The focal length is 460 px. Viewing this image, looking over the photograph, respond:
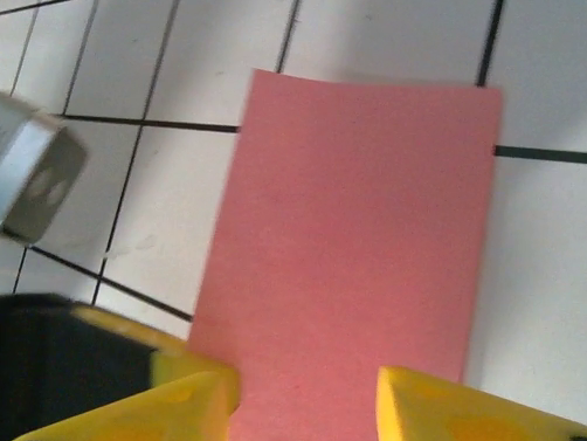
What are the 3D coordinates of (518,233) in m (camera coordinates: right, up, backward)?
(0.077, -0.004, -0.157)

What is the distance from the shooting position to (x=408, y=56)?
19.3 centimetres

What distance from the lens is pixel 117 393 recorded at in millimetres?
137

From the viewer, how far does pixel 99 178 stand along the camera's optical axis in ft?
0.99

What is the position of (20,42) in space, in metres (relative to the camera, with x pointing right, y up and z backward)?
(-0.248, 0.162, -0.416)

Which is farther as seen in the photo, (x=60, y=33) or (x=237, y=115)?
(x=60, y=33)

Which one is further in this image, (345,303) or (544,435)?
(345,303)

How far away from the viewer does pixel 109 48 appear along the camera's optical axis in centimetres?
32.7

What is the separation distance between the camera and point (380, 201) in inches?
7.39

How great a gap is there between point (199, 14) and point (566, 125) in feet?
0.70

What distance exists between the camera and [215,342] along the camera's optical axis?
207mm

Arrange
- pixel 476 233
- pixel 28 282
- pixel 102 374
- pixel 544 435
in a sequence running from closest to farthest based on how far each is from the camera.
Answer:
1. pixel 544 435
2. pixel 102 374
3. pixel 476 233
4. pixel 28 282

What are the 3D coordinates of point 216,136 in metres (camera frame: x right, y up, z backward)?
(-0.041, 0.045, -0.248)

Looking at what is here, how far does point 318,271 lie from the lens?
0.641ft

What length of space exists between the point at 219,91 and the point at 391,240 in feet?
0.44

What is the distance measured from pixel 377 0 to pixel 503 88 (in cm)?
7.4

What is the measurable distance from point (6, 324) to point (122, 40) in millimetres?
241

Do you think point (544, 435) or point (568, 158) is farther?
point (568, 158)

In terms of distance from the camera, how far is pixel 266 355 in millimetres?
196

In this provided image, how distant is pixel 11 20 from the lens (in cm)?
43.7

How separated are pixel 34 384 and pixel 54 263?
0.656 feet

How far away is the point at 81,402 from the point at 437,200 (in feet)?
0.46

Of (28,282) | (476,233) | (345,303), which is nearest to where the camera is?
(476,233)
